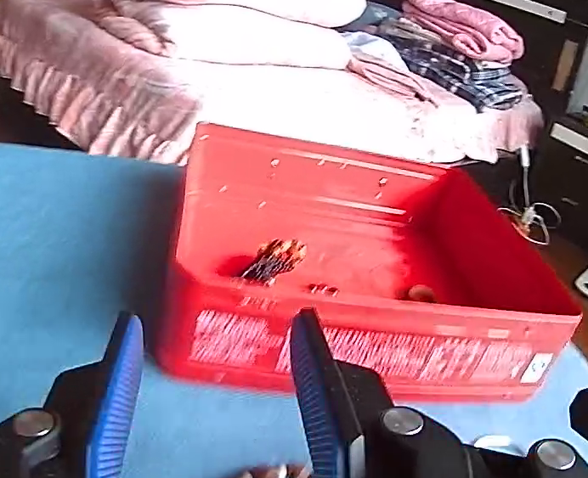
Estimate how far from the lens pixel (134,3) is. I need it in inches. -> 46.4
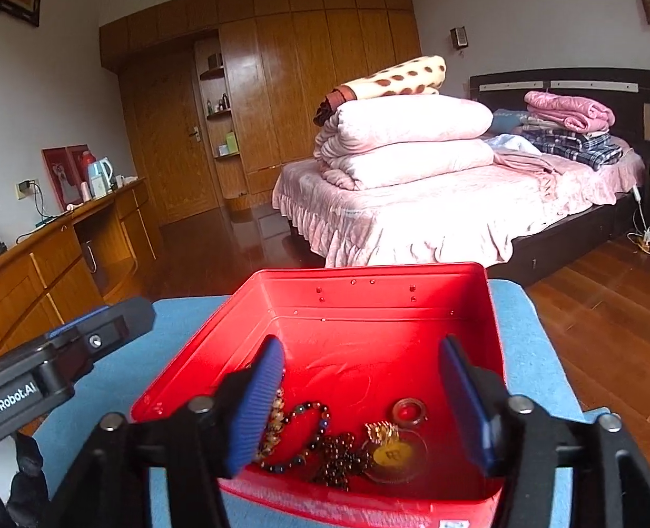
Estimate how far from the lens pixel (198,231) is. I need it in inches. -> 123.8
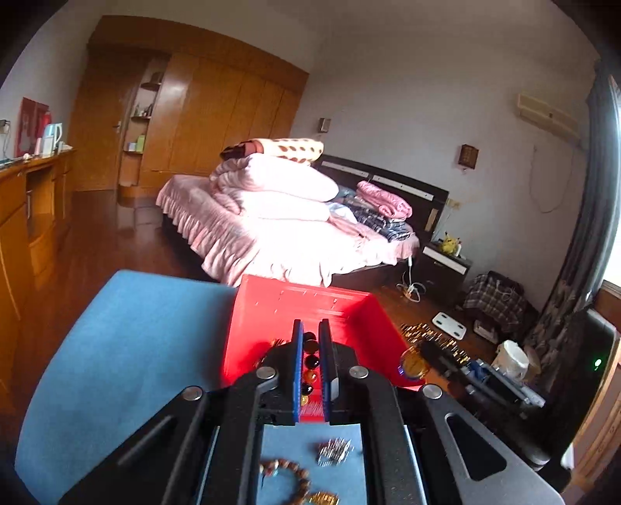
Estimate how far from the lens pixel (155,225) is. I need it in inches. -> 78.6
